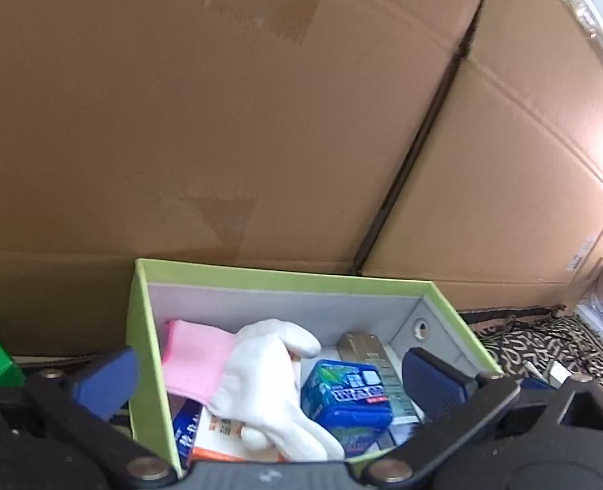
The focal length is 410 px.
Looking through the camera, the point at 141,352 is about 0.228 meters away.
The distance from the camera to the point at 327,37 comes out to 0.238 meters.
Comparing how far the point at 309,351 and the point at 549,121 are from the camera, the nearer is the point at 309,351.
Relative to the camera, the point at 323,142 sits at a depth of 0.287 meters.
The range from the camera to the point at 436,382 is 0.114 meters.
